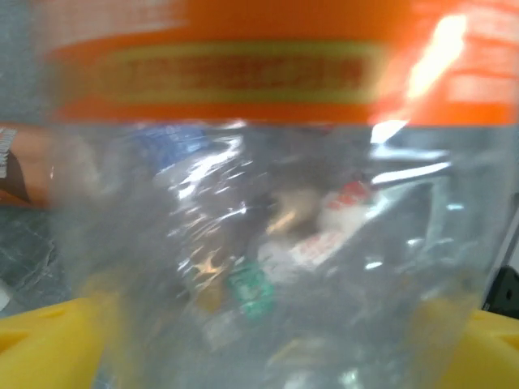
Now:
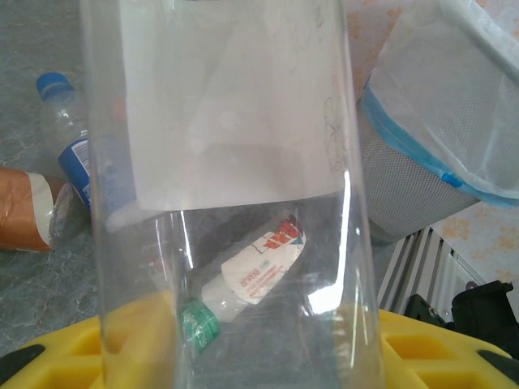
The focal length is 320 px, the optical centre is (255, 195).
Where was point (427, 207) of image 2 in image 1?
out of view
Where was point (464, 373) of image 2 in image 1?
on the gripper
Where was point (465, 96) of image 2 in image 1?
out of view
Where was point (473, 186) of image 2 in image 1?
out of view
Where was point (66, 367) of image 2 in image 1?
on the gripper
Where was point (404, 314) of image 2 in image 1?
[489, 290]
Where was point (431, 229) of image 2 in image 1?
out of view
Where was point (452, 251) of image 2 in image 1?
out of view
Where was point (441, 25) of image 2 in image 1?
out of view
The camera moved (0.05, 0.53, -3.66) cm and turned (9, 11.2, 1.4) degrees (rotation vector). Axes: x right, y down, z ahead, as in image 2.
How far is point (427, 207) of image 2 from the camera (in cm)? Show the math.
Same point in image 1: out of view, so can't triangulate
Depth by eye ≈ 42.7 cm
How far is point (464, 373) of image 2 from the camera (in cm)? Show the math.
Same point in image 1: it moves with the camera, so can't triangulate
Depth by eye ≈ 5.8 cm
